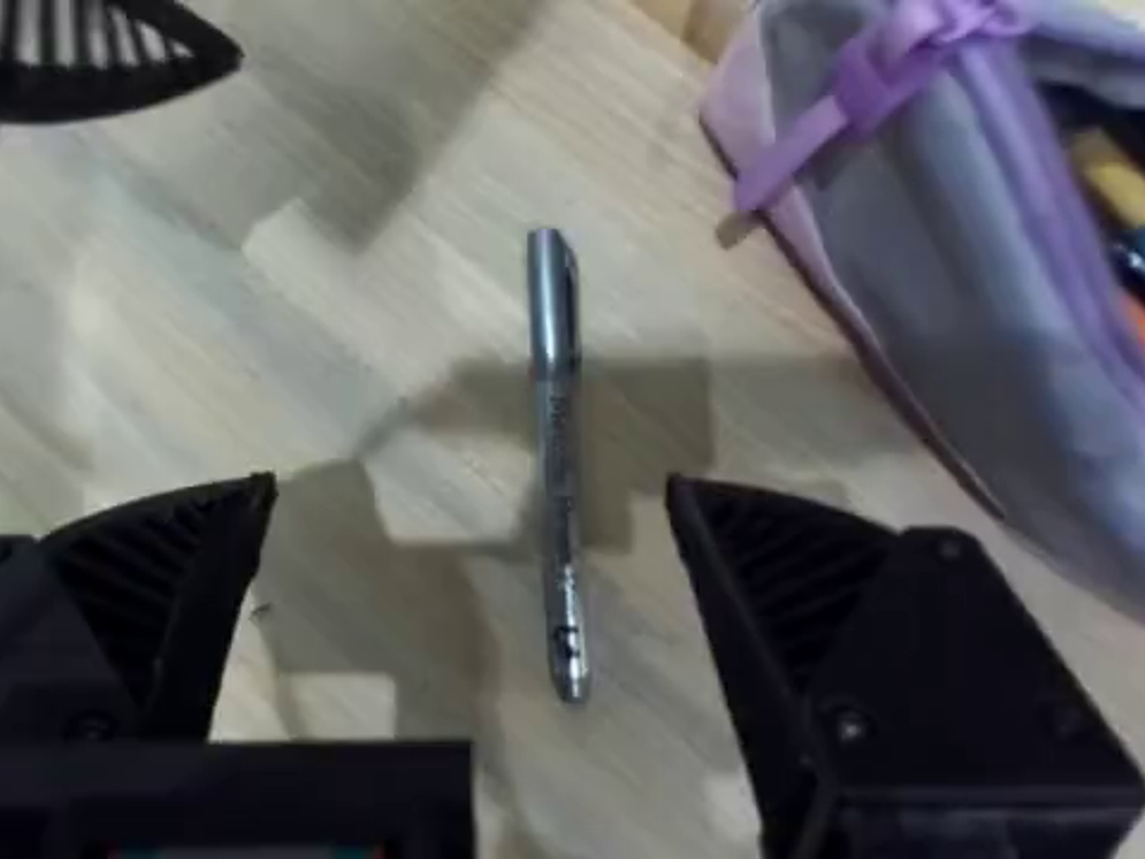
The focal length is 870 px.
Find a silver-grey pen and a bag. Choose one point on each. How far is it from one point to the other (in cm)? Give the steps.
Silver-grey pen: pixel (554, 270), depth ≈ 26.1 cm
Bag: pixel (931, 215), depth ≈ 18.3 cm
Difference in the image plane ≈ 7.1 cm
Depth difference = 26.1 - 18.3 = 7.8 cm
Total distance = √(difference in the image plane² + depth difference²) = √(7.1² + 7.8²) = 10.5 cm
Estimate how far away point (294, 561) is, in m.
0.284
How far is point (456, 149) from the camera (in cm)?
27.5
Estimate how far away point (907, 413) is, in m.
0.258
